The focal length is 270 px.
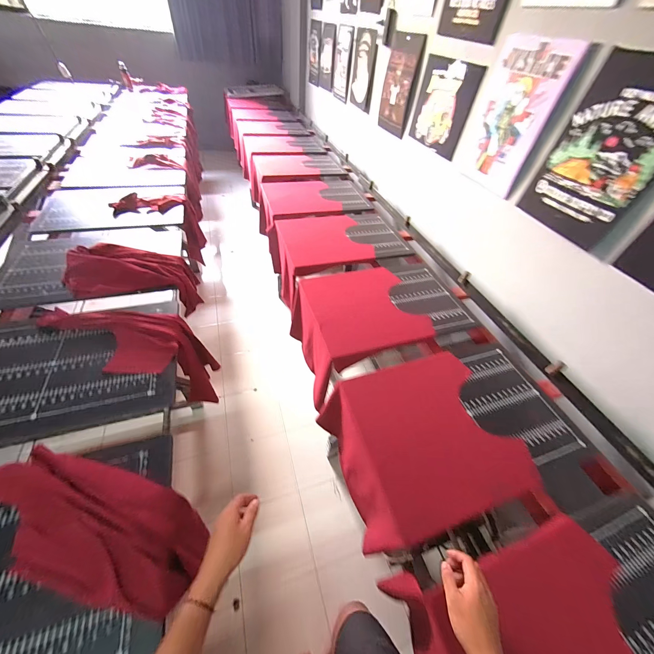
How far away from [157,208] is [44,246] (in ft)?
1.689

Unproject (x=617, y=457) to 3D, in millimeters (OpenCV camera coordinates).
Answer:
(827, 372, 782)

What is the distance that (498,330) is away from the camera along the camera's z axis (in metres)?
1.064

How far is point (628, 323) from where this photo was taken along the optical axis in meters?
0.879

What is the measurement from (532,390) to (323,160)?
248.5 centimetres

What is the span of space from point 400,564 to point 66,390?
1.319 meters

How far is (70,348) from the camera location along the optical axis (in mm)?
834

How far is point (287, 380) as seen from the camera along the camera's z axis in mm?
1844

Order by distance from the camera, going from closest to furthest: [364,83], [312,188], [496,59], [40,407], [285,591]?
[40,407] < [496,59] < [285,591] < [312,188] < [364,83]

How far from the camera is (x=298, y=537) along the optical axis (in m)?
1.258

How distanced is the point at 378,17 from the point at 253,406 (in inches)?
98.82

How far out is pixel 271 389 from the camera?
1805 mm

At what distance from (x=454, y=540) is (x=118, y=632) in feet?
3.708

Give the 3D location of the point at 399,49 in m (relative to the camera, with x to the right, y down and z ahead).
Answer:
(0.416, -1.596, 1.581)

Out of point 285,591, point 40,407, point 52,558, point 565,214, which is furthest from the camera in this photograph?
point 285,591

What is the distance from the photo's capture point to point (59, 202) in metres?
1.449

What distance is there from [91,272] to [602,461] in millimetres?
1766

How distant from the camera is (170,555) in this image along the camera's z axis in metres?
0.529

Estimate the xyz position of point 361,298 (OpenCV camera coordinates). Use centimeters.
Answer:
(14.0, -11.6, 110.5)

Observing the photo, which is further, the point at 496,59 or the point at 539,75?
the point at 496,59

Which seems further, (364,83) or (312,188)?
(364,83)

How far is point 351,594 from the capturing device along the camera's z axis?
1.173 meters

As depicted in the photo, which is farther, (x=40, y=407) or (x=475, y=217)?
(x=475, y=217)
